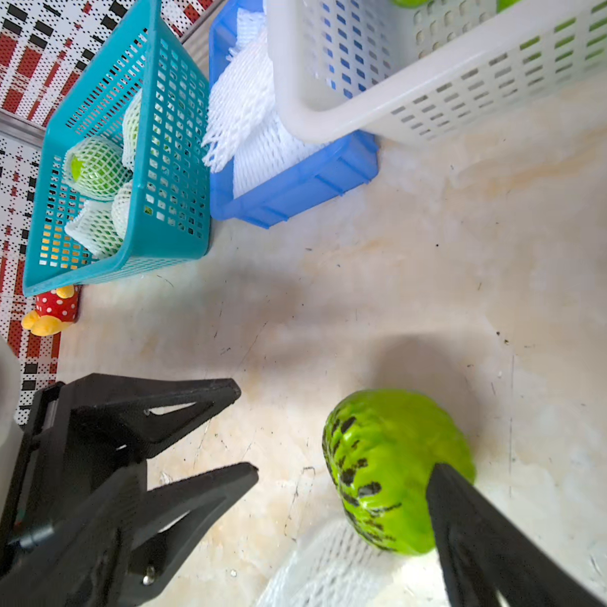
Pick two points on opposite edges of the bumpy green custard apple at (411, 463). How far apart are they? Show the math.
True size ~ 6.7 cm
Edge pixels: (339, 493), (466, 442)
Size in pixels = sqrt((466 - 339)**2 + (493 - 442)**2) = 137 px
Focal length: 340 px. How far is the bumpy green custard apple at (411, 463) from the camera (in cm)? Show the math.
Distance from the camera = focal length * true size / size in pixels = 340 * 6.7 / 137 = 16.6 cm
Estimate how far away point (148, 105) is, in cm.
29.7
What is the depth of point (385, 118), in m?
0.174
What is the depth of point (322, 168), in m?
0.222
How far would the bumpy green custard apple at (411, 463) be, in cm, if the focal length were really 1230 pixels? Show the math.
Distance from the camera = focal length * true size / size in pixels = 1230 * 6.7 / 137 = 60.2 cm
